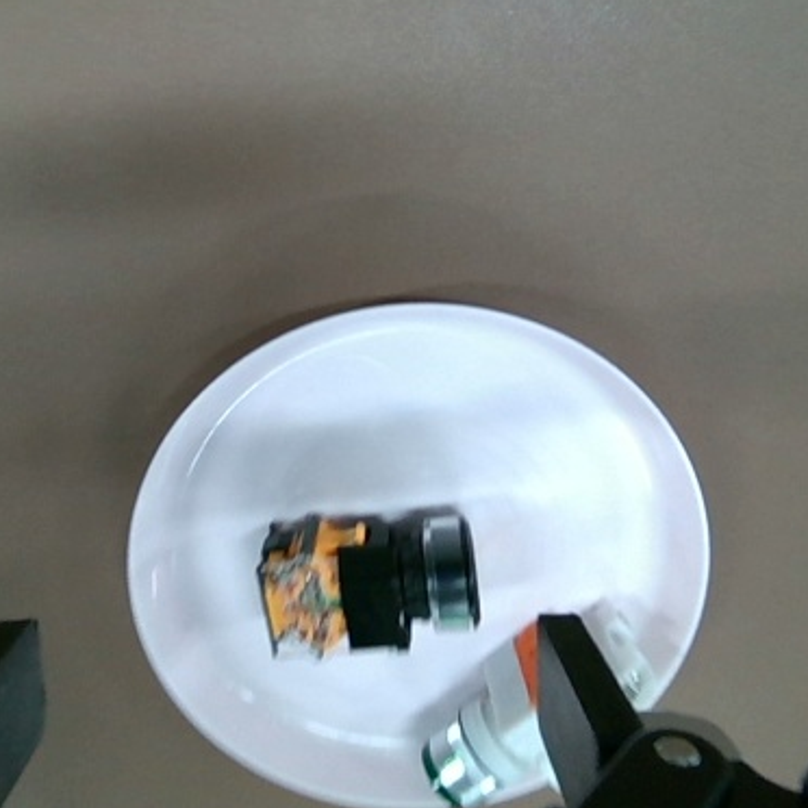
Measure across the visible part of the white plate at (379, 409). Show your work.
Real size: about 18.4 cm
Opposite edges: (158, 677), (663, 419)
Apparent size = sqrt((663 - 158)^2 + (677 - 419)^2) = 567 px
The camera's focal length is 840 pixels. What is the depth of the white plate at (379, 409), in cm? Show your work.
Depth = focal length * real size / apparent size = 840 * 18.4 / 567 = 27.3 cm
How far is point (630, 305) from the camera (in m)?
0.262
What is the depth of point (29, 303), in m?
0.263
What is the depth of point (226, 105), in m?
0.245
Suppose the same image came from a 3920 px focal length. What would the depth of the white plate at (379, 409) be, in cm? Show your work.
Depth = focal length * real size / apparent size = 3920 * 18.4 / 567 = 127.2 cm
